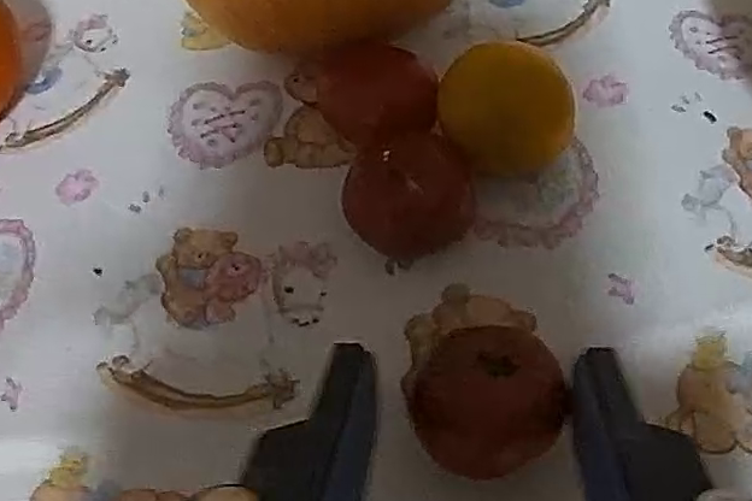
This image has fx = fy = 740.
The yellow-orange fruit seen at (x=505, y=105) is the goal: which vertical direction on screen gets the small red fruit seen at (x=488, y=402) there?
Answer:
up
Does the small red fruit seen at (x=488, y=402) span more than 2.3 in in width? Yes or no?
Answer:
no
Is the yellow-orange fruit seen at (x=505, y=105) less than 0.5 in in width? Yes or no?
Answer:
no
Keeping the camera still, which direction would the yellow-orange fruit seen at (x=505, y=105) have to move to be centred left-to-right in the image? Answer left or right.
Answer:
left
